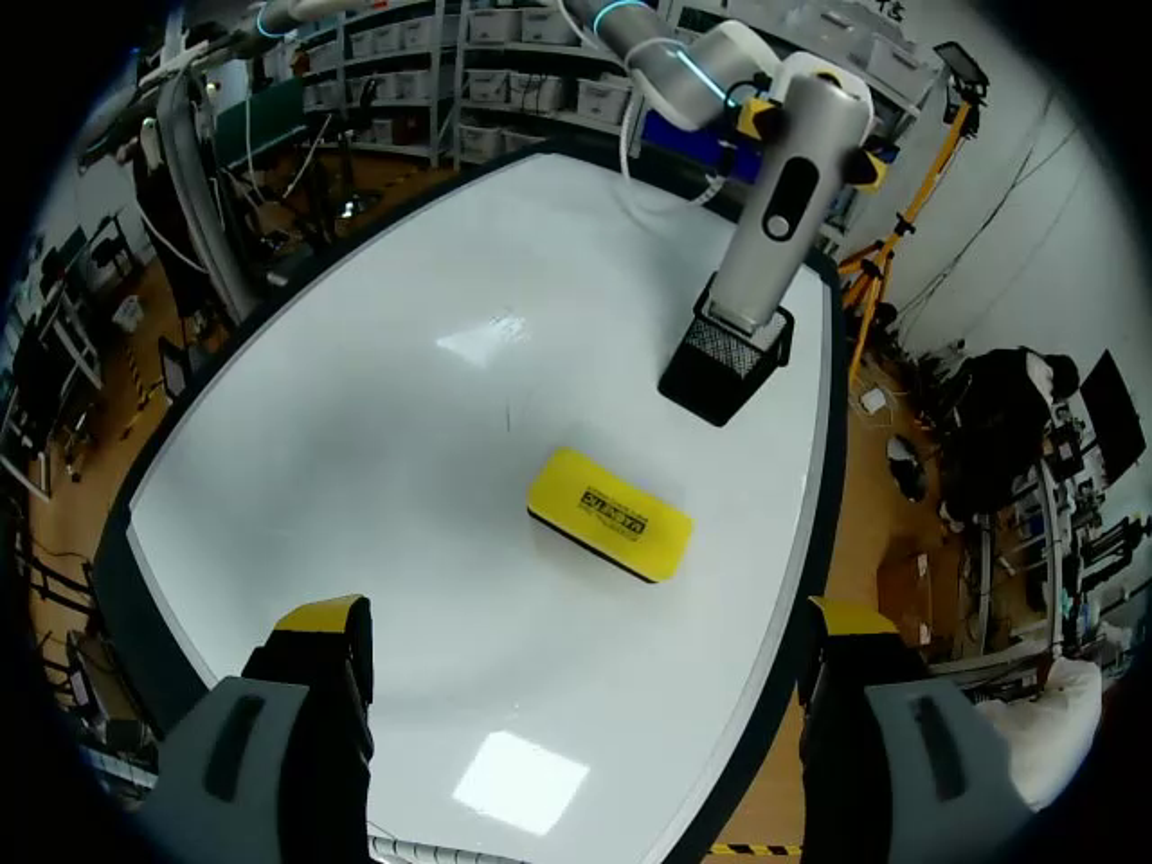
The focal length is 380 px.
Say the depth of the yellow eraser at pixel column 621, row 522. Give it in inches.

9.5 inches.

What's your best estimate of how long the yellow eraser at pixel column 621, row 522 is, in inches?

4.2 inches.

